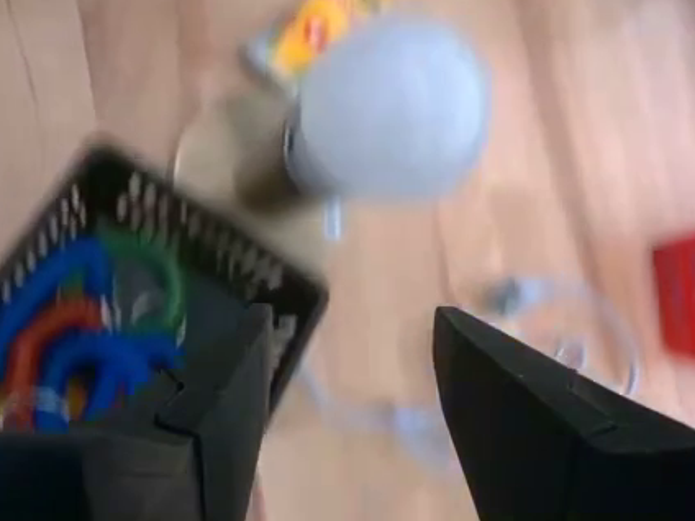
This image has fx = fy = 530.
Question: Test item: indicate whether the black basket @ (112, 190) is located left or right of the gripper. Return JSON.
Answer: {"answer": "left"}

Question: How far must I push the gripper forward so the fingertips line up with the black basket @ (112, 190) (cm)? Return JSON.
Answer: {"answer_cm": 11.2}

